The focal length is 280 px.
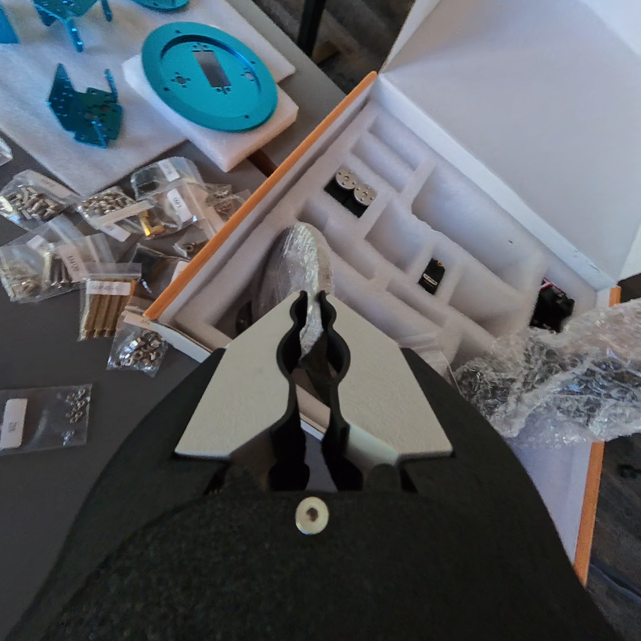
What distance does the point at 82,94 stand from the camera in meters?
0.24

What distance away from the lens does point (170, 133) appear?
0.26 metres

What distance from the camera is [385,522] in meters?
0.05

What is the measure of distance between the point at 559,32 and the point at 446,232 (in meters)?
0.26

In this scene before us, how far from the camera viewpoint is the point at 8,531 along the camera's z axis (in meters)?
0.17

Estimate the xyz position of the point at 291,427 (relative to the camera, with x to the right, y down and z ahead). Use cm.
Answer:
(-0.8, 2.8, 7.1)

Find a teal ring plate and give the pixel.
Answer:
(208, 78)

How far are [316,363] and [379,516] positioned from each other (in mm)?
157

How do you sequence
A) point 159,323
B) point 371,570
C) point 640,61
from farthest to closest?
point 640,61 → point 159,323 → point 371,570

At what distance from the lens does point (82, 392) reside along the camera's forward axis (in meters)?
0.20

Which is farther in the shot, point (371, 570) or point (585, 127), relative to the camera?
point (585, 127)

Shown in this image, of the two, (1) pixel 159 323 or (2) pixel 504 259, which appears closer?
(1) pixel 159 323

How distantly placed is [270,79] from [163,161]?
0.15 metres

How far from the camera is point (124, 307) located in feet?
0.70

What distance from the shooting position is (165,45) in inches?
10.20

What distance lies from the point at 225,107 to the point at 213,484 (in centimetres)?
32.9

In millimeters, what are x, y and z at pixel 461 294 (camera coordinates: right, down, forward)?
(138, -26, 275)

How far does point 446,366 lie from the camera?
0.21 m
